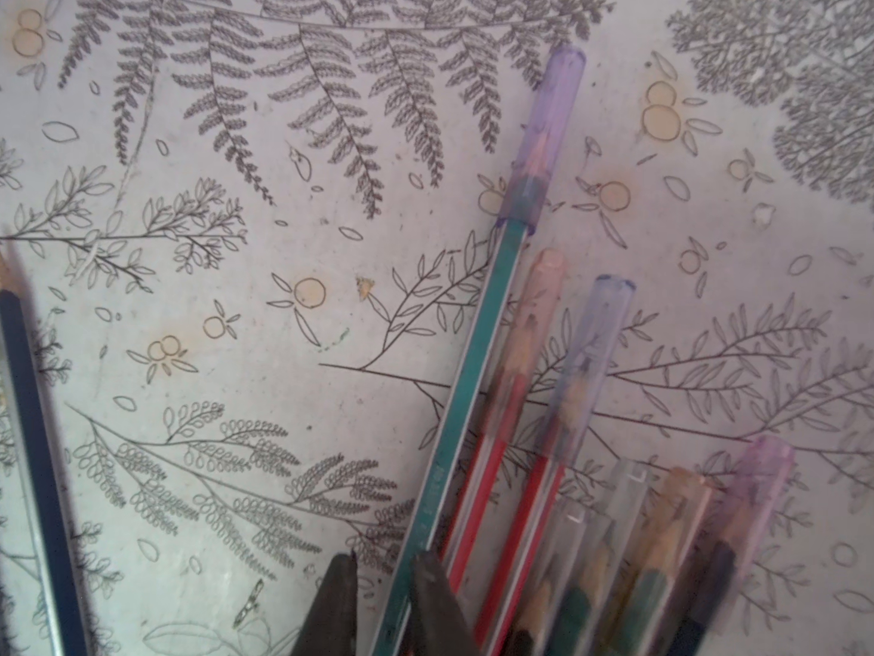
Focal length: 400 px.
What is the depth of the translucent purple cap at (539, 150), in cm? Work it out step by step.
Real size ≈ 5.0 cm
Opposite edges: (517, 220), (572, 47)
Size in pixels = √((572 − 517)² + (220 − 47)²) = 182 px
Depth = focal length × real size ÷ size in pixels = 400 × 5.0 ÷ 182 = 11.0 cm
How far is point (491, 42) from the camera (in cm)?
11.6
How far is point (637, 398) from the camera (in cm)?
11.0
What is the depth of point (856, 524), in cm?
10.8
